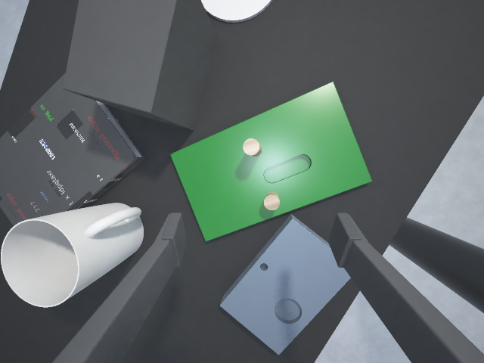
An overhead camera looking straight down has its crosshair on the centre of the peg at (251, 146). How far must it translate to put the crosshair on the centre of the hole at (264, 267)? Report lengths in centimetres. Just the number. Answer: 12.7
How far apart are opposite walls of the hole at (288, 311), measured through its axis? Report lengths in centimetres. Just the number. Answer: 2.9
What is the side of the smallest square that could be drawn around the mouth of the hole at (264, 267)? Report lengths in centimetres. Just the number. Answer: 0.8
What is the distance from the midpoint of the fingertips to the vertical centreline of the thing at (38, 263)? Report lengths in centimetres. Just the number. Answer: 19.6
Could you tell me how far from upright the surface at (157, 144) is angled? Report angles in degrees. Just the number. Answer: 90
